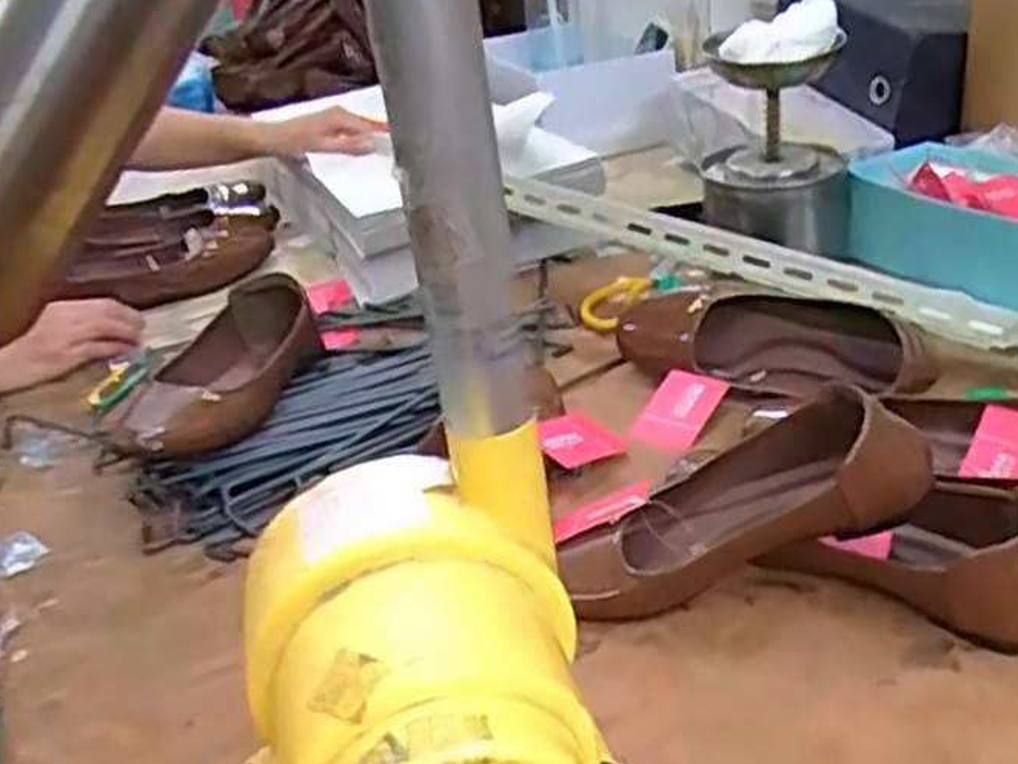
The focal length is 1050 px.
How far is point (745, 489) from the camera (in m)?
0.59
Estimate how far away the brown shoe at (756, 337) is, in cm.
83.2
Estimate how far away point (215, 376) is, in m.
0.81
